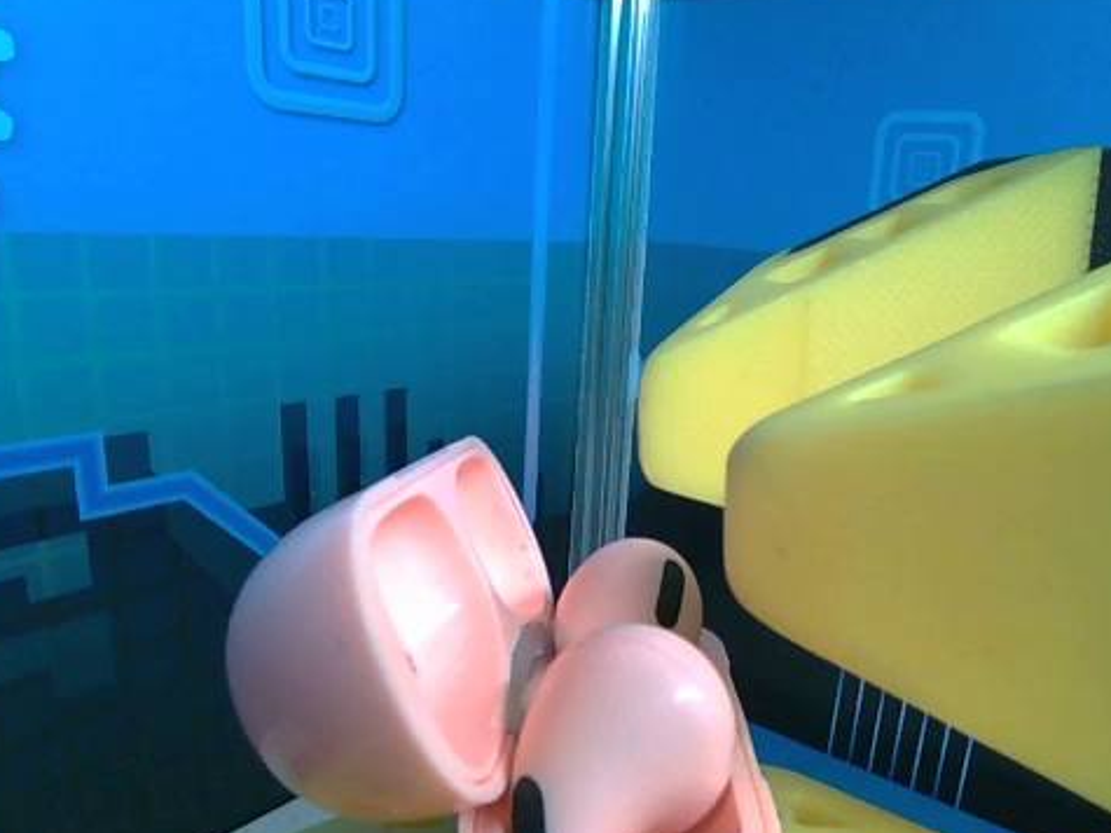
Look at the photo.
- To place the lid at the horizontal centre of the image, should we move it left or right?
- right
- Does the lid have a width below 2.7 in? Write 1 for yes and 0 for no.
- 1
